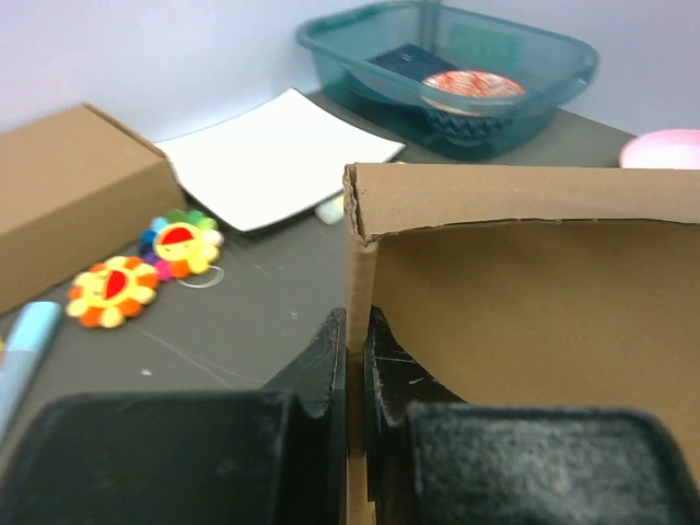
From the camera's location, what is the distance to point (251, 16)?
1.832ft

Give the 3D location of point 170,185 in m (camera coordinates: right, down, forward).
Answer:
(-0.177, -0.074, 0.406)

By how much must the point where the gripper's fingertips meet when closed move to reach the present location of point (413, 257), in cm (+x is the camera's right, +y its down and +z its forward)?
(2.2, -2.1, 2.2)

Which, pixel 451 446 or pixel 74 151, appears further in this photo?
pixel 74 151

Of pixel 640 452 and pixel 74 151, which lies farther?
pixel 74 151

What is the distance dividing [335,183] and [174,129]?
0.28m

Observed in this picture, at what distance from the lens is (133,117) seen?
52.8cm

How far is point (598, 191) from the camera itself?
0.13m

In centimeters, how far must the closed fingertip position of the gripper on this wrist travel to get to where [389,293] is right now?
2.7

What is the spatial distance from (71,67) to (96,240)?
0.23 m

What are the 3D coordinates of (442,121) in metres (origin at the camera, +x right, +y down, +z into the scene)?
(0.095, -0.155, 0.467)

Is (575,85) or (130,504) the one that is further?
(575,85)

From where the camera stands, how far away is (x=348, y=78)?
1.812 feet

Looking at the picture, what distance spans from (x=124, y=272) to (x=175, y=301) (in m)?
0.05

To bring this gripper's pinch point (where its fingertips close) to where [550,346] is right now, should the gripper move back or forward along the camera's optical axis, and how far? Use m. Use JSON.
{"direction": "forward", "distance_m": 0.043}

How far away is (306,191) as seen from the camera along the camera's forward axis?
42.5 centimetres

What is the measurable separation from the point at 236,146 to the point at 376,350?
0.44 metres

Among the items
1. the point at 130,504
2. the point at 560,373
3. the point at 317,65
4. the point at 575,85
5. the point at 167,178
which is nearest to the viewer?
the point at 130,504

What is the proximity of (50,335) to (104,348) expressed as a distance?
0.143 feet

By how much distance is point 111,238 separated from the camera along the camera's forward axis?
1.256 feet

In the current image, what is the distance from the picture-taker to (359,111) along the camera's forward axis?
572mm

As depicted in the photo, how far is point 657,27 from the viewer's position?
19.57 inches

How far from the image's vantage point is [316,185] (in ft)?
1.42

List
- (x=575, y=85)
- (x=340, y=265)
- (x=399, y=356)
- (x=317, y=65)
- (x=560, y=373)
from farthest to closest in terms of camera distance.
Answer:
(x=317, y=65) > (x=575, y=85) > (x=340, y=265) > (x=560, y=373) > (x=399, y=356)

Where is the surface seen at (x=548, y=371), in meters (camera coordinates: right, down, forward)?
(0.088, 0.049, 0.194)

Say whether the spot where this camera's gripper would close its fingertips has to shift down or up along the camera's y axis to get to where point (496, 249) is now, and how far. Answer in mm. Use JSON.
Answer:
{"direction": "up", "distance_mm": 25}

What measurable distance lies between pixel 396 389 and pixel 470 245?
10.8 cm
